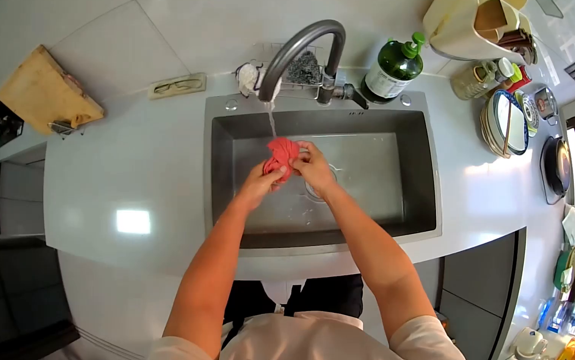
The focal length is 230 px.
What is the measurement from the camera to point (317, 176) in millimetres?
513

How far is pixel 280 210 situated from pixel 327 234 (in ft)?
0.588

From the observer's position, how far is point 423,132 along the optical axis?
60.9cm

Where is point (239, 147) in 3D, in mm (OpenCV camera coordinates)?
(-170, -116, 811)

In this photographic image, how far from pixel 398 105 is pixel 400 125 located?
0.440 ft

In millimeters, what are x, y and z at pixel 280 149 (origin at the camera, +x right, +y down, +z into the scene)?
(-17, -73, 559)

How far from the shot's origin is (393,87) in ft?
1.618

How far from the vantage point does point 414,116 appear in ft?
2.090

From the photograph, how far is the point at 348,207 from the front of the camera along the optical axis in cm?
46.2

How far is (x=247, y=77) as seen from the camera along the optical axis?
47.6 cm

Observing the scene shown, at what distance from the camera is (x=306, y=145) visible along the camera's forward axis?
56.9 centimetres

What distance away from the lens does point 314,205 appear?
78.4 cm

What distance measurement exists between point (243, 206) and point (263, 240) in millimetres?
302

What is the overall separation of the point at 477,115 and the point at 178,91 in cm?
98.8

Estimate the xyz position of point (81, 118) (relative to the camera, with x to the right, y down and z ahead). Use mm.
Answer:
(-690, -196, 531)

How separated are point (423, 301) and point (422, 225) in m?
0.354

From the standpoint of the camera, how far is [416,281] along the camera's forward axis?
1.081 feet

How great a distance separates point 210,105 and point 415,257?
4.358ft
